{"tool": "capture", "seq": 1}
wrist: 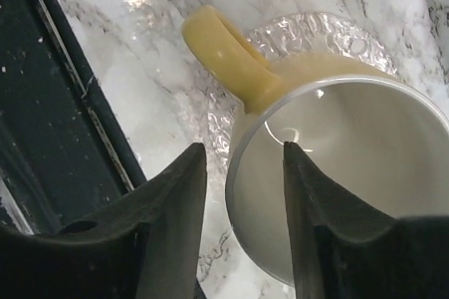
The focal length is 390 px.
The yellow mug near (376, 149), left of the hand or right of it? right
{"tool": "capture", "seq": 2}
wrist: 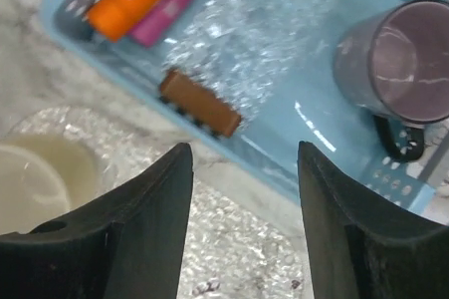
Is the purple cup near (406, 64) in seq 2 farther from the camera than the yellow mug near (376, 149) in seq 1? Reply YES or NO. YES
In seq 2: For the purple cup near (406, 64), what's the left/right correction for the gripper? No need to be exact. right by 14 cm
